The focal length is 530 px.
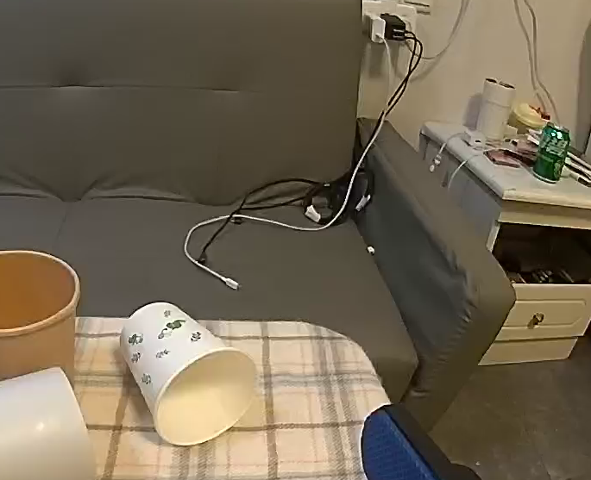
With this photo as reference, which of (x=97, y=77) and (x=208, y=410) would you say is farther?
(x=97, y=77)

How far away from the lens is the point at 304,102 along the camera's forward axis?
1.07 meters

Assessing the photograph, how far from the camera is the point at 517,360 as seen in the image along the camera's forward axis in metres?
1.27

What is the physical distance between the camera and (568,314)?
1.22 m

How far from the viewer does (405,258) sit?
0.90 meters

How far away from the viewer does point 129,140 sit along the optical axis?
39.93 inches

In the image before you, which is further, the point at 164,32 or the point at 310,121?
the point at 310,121

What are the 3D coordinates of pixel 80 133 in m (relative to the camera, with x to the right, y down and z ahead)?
(-0.422, -0.218, 0.987)

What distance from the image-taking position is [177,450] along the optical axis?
0.31 meters

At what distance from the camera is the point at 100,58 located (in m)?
0.95

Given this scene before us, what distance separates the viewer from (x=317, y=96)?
107.4 centimetres

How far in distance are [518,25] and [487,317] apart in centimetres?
88.1

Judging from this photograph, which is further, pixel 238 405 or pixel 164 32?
pixel 164 32

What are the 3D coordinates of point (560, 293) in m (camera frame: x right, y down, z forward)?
(0.659, 0.121, 1.183)

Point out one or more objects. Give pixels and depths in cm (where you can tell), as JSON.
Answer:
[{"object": "white cup", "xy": [2, 443], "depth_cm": 22.1}, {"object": "nightstand", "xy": [541, 223], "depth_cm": 103.3}, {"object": "brown paper cup", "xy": [12, 315]}, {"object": "leaf-patterned paper cup", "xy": [187, 374]}]

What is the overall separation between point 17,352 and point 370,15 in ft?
3.42

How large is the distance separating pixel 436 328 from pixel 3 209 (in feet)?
2.69

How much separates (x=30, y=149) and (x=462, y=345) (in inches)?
34.64
